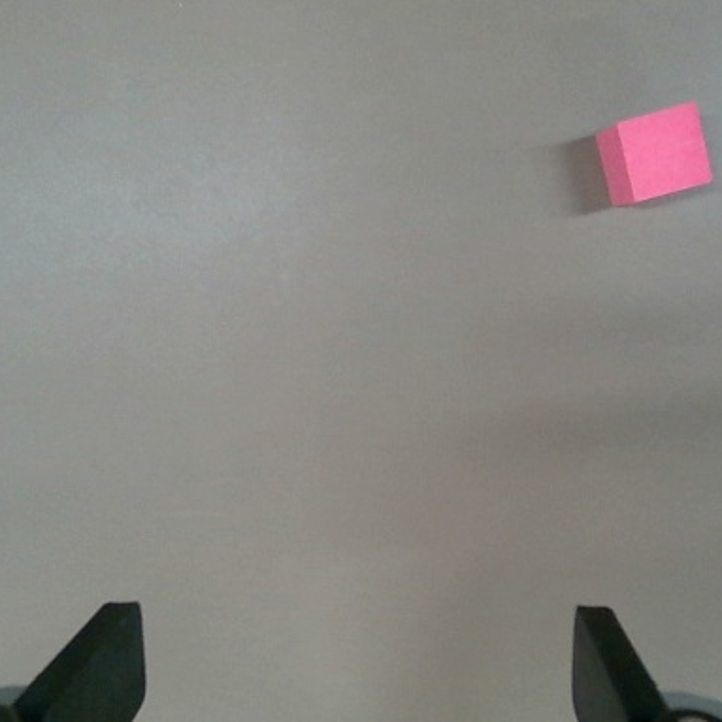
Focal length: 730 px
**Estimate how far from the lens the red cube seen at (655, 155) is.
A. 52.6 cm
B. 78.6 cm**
A. 52.6 cm

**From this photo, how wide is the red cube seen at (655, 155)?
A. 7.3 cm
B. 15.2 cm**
A. 7.3 cm

